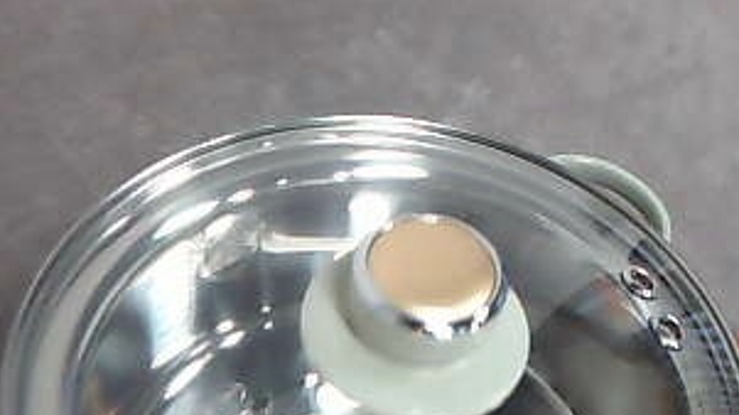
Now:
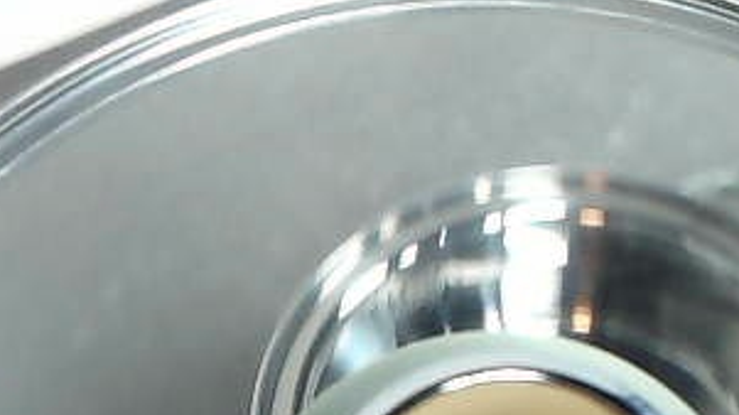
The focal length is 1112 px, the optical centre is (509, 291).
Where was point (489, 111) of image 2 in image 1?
[311, 87]
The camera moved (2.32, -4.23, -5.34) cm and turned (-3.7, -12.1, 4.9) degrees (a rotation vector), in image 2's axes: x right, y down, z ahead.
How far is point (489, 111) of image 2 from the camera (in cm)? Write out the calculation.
Same point in image 1: (311, 87)
Lens distortion: small
Corrected for the turn = (311, 87) rotated by (3.7, 12.1, -4.9) degrees = (527, 23)
Disparity in y = 23 − 111 = -88 px
Pixels from centre = 23 − 291 = -268 px
Depth = (focal length × move down − pixels from centre × move ahead) / disparity = (1112 × (-4.23) − (-268) × (-5.34)) / (-88) = (-4703.76 − 1431.12) / (-88) = -6134.88 / (-88) = 69.7 cm
